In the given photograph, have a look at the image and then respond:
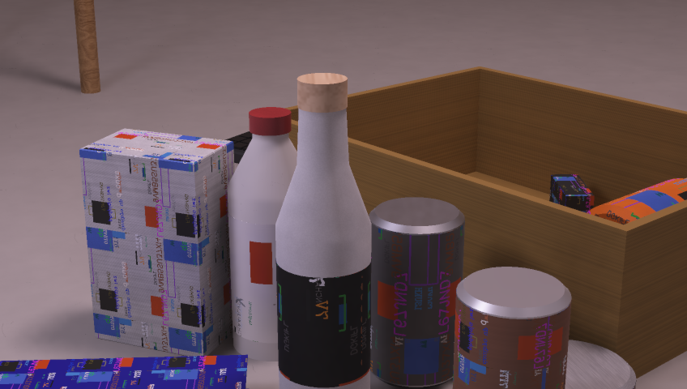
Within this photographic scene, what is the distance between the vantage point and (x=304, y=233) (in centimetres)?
64.9

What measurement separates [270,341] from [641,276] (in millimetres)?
266

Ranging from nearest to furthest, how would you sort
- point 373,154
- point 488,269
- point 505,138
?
point 488,269
point 373,154
point 505,138

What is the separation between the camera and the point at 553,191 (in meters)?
1.064

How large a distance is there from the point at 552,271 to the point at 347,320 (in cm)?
18.0

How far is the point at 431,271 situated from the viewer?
0.725 m

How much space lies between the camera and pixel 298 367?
0.680m

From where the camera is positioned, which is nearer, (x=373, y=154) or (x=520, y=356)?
(x=520, y=356)

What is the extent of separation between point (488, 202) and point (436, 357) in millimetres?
128

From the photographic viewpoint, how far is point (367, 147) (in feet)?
2.931

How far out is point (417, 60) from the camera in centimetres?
177.6

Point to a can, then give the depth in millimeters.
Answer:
[415,290], 728 millimeters

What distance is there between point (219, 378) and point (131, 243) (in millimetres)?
134

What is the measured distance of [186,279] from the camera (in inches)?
30.76

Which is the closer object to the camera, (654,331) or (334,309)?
(334,309)

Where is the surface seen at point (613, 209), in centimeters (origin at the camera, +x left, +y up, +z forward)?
(-21.4, -1.2, 85.8)

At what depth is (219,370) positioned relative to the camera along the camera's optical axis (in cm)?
72.6

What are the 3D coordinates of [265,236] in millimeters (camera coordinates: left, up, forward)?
(55, -29, 764)
